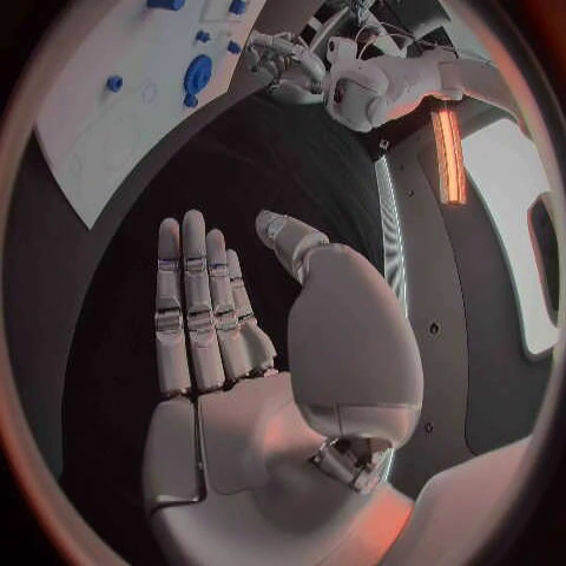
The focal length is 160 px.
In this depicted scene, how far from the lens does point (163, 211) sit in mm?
244

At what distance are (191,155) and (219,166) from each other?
7.3cm

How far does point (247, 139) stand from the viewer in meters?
0.396

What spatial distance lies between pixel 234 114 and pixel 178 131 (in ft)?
0.802

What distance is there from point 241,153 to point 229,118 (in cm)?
11.9

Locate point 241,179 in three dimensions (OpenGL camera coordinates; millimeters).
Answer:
(-95, 209, -367)

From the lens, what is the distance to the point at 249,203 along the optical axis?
0.375 meters

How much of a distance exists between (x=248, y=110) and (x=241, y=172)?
0.250 m

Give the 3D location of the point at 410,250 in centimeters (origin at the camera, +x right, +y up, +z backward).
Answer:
(172.9, 32.5, -162.0)

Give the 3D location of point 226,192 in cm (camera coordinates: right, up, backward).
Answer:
(-12.1, 16.8, -33.9)

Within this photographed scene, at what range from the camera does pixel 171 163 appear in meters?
0.258

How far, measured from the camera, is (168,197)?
0.252 m

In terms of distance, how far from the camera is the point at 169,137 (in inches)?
8.06

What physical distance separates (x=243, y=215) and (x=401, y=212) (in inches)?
99.49

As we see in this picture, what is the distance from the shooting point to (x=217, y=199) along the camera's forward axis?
1.056 ft

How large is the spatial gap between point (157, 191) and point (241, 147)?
0.253 metres

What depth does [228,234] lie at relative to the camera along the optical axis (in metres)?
0.331

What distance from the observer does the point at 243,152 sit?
38.3 cm
